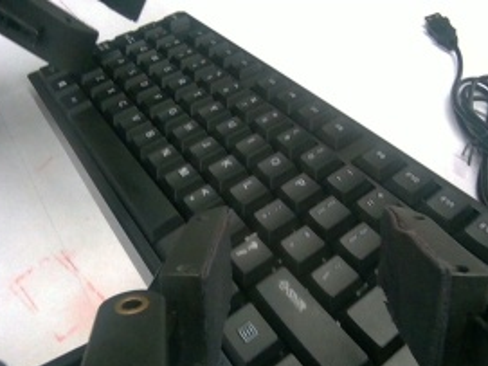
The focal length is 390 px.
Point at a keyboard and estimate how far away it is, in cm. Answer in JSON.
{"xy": [198, 132], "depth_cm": 20.8}
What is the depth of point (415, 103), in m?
0.248
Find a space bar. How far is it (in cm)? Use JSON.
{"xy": [152, 210], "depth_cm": 17.7}
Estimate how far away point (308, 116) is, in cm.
20.7
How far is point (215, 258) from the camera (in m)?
0.080
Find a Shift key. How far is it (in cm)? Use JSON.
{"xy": [326, 350], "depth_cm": 13.1}
